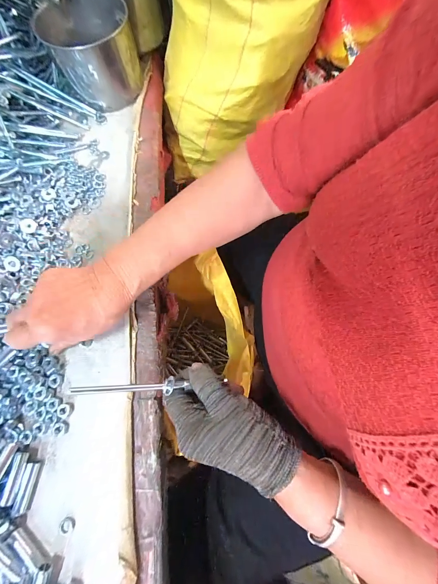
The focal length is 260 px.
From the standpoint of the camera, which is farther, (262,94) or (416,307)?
(262,94)

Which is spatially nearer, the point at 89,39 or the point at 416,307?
the point at 416,307

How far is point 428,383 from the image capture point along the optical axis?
152 millimetres

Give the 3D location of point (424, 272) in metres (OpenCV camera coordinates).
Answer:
(0.125, -0.012, 0.155)

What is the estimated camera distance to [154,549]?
240 mm

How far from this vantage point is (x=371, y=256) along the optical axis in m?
0.184

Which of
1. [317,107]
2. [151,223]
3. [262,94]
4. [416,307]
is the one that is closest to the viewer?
[416,307]

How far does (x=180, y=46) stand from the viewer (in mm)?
407

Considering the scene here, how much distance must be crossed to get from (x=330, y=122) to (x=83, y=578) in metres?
0.455

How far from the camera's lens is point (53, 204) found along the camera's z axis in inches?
14.11

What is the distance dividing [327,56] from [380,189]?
1.352ft

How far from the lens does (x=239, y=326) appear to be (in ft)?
1.230

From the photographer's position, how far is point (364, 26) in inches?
14.60

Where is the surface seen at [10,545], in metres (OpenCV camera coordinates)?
(-0.188, 0.228, 0.231)

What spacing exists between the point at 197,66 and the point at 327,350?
48.0 cm

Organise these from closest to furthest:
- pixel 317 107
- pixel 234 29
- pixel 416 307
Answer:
pixel 416 307 < pixel 317 107 < pixel 234 29

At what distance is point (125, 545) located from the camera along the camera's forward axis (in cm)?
23.5

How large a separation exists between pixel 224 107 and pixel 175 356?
0.528 m

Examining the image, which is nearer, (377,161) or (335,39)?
(377,161)

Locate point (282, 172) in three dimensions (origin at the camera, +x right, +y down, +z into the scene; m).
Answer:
(0.063, -0.118, 0.255)

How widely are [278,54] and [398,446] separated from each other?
1.718 ft

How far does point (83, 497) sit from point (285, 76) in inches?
25.71

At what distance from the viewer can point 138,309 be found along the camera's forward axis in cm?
32.2
